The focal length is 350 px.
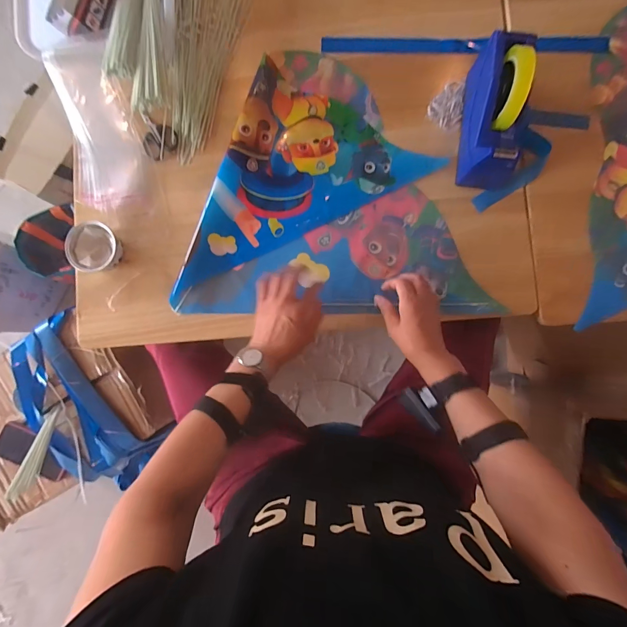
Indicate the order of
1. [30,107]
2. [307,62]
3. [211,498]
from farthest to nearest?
[30,107], [307,62], [211,498]

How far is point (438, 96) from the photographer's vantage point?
614 mm

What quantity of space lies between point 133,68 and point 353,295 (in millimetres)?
479

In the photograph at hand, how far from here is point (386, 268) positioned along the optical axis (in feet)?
1.95

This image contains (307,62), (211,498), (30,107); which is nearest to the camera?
(211,498)

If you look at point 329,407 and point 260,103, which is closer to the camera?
point 260,103

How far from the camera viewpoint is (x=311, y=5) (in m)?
0.63

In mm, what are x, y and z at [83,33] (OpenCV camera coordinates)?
(-380, -463, 574)

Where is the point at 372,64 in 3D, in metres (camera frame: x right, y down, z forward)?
(0.108, -0.454, 0.631)

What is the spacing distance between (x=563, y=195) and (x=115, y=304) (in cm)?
79.2

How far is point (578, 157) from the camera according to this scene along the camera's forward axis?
0.60 metres

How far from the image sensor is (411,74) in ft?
2.05

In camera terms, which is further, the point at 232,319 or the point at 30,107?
the point at 30,107

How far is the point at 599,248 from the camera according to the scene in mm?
592

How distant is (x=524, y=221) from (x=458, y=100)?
0.24 meters

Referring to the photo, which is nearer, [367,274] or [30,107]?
[367,274]

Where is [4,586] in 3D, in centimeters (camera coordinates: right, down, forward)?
(-101.8, 89.9, 114.2)

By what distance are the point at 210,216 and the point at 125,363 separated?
44.6 centimetres

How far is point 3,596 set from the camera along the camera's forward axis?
114.2cm

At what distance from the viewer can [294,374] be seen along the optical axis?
1.11 metres

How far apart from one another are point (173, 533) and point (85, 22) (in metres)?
0.76

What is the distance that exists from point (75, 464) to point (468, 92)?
110.3cm

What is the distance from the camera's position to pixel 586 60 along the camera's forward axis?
61.3 cm
